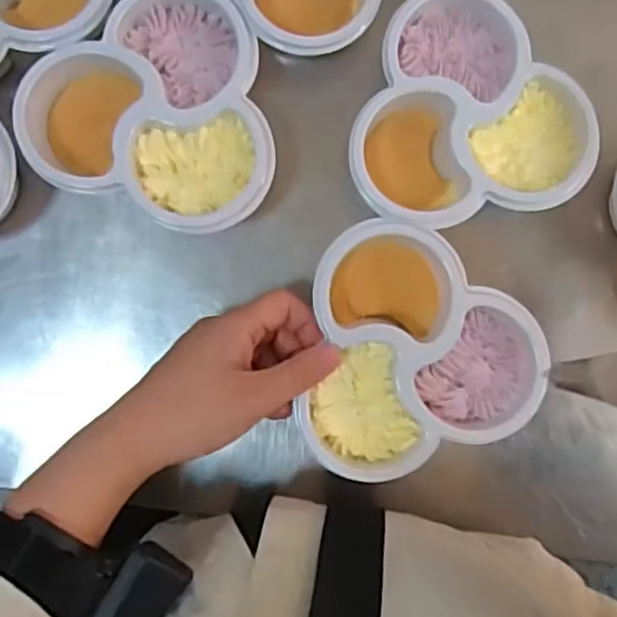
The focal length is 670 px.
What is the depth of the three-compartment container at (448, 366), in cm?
39.0
